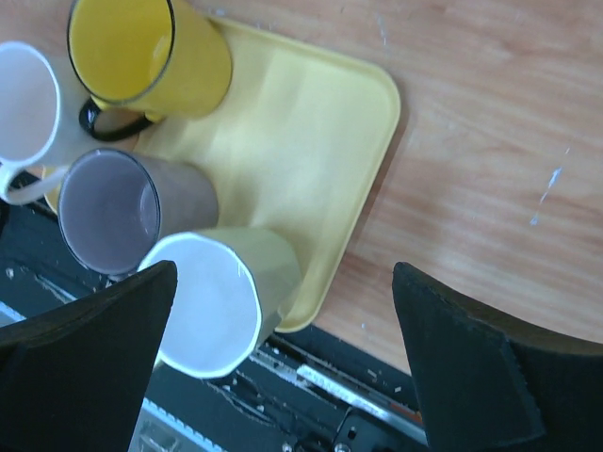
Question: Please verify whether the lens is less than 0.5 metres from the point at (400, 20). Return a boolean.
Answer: true

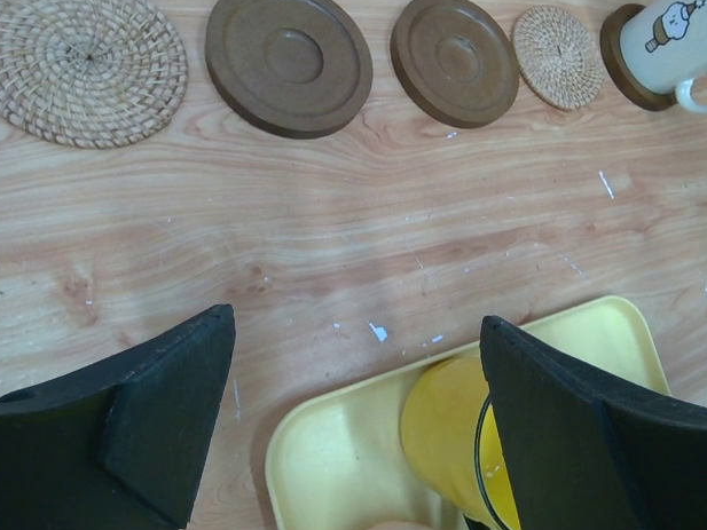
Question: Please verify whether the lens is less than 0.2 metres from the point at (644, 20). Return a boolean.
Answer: false

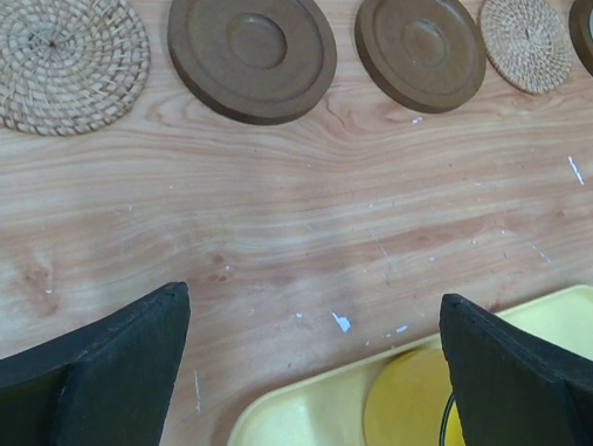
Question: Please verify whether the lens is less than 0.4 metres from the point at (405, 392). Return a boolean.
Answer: true

